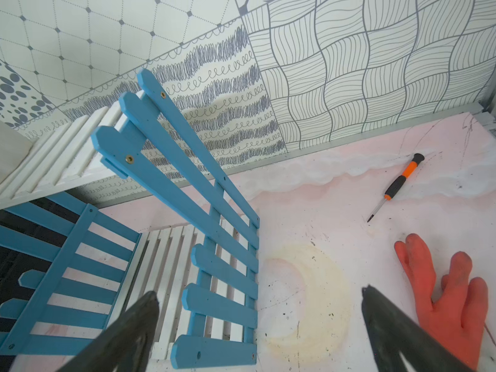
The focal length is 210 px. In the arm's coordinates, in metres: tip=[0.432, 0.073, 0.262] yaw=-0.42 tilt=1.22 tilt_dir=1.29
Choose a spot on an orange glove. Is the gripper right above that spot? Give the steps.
Orange glove: pixel (451, 318)
Spot straight below the gripper: (324, 354)
Gap right in the picture ≈ 0.140 m
Gap up in the picture ≈ 0.023 m
Picture right, in the arm's axes = (cos(yaw), sin(yaw)) = (cos(-0.42), sin(-0.42)) = (0.913, -0.408)
Picture up, in the arm's axes = (-sin(yaw), cos(yaw)) = (0.408, 0.913)
Move = gap right * picture right + gap up * picture up = 0.140 * (0.913, -0.408) + 0.023 * (0.408, 0.913) = (0.137, -0.036) m
Target = tip + move = (0.432, 0.073) + (0.137, -0.036) = (0.569, 0.037) m
Distance to move = sqrt(0.137^2 + (-0.036)^2) = 0.142 m
Lined up (within 0.02 m)? 0.142 >= 0.02, so no
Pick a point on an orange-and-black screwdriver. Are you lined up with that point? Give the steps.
Orange-and-black screwdriver: pixel (393, 189)
Spot straight below the gripper: (324, 354)
Gap right in the picture ≈ 0.150 m
Gap up in the picture ≈ 0.193 m
Picture right, in the arm's axes = (cos(yaw), sin(yaw)) = (cos(-0.42), sin(-0.42)) = (0.913, -0.408)
Picture up, in the arm's axes = (-sin(yaw), cos(yaw)) = (0.408, 0.913)
Move = gap right * picture right + gap up * picture up = 0.150 * (0.913, -0.408) + 0.193 * (0.408, 0.913) = (0.216, 0.115) m
Target = tip + move = (0.432, 0.073) + (0.216, 0.115) = (0.648, 0.188) m
Distance to move = sqrt(0.216^2 + 0.115^2) = 0.245 m
Lined up (within 0.02 m)? 0.245 >= 0.02, so no
